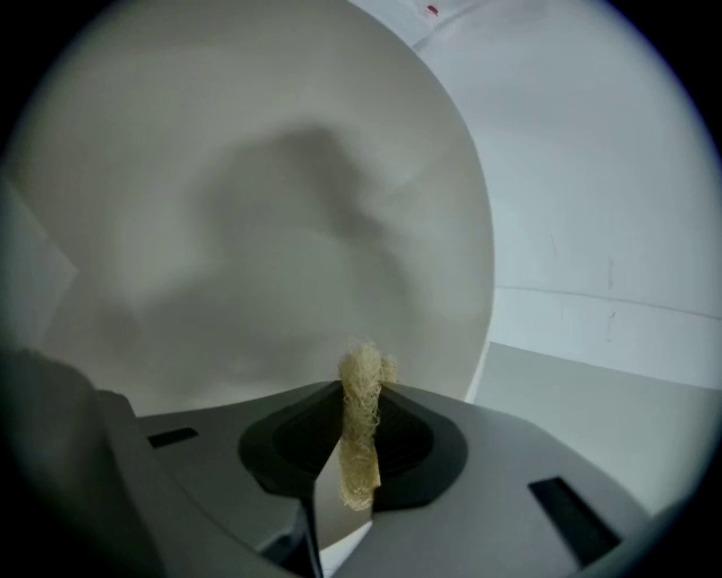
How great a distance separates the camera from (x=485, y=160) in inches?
9.23

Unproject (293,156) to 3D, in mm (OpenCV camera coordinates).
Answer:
(-45, -95, 96)

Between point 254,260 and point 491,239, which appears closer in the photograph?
point 254,260

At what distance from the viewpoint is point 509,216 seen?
218mm

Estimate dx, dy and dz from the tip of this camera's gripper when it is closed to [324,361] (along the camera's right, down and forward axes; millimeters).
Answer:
(-21, 3, 27)

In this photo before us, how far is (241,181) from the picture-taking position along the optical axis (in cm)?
8.6

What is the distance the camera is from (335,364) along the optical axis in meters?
0.136

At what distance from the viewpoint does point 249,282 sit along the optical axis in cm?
10.7

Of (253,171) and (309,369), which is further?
(309,369)

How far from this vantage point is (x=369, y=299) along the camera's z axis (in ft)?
0.480

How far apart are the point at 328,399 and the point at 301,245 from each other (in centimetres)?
10.3

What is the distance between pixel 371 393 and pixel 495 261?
0.295 metres

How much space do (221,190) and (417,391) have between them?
17.0 centimetres

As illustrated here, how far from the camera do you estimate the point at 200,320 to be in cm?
8.9

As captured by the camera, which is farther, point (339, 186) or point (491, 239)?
point (491, 239)

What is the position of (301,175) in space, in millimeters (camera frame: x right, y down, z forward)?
(-40, -84, 104)

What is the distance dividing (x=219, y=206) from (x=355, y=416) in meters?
0.154

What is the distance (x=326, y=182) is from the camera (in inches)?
4.46

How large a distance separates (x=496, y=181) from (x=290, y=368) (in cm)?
41.4

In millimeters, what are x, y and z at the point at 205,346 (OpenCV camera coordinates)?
(-102, 35, 90)

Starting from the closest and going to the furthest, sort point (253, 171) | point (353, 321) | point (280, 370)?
point (253, 171) → point (280, 370) → point (353, 321)

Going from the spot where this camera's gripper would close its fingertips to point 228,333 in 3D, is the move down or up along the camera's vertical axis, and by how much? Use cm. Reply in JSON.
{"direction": "up", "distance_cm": 2.5}

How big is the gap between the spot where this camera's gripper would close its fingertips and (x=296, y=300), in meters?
0.064

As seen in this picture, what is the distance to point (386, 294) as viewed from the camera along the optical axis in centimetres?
15.5

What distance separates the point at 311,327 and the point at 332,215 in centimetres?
9.0

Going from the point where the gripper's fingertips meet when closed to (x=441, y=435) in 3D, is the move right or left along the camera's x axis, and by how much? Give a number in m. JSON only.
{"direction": "right", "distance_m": 0.037}

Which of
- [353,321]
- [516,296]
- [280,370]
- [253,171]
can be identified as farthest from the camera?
[516,296]
